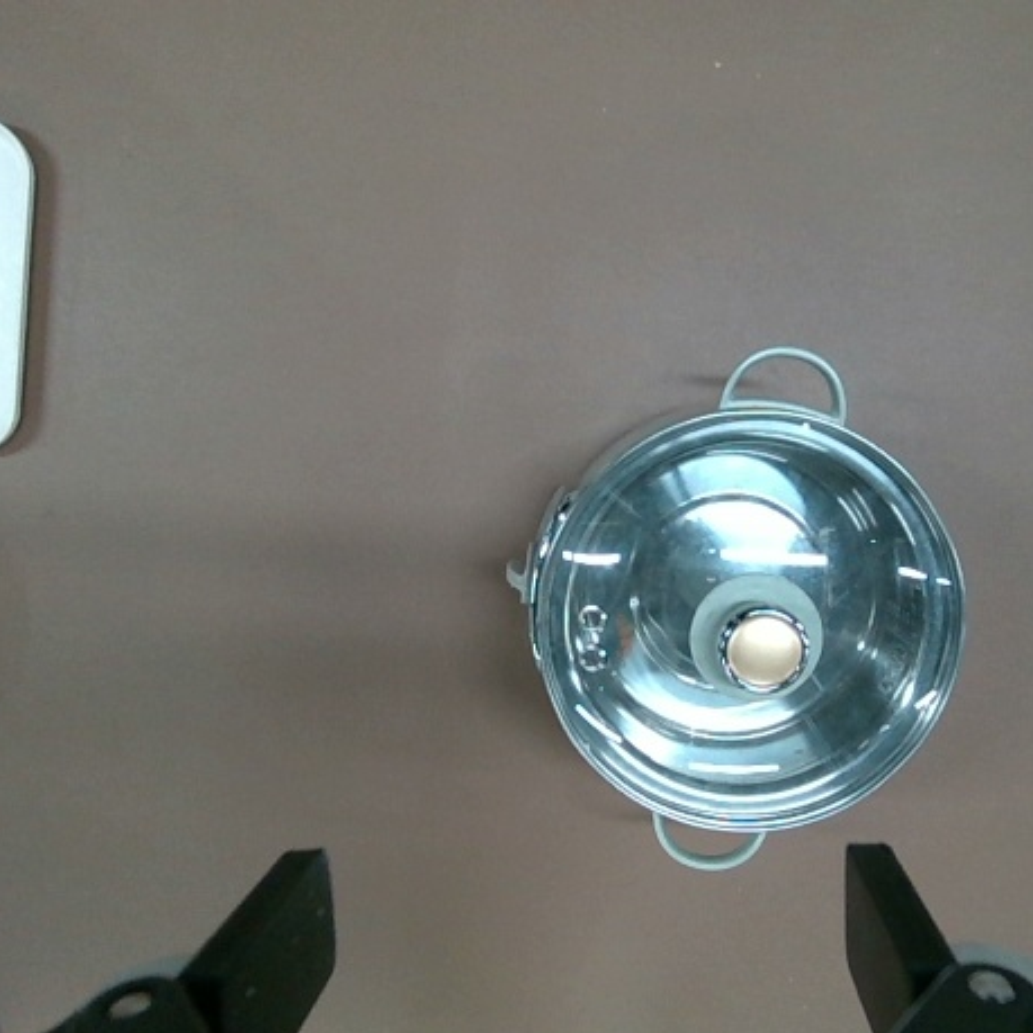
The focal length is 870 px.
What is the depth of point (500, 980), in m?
0.648
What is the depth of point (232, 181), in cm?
57.8
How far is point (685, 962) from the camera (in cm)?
64.6
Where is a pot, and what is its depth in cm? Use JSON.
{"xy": [739, 590], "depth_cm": 44.0}
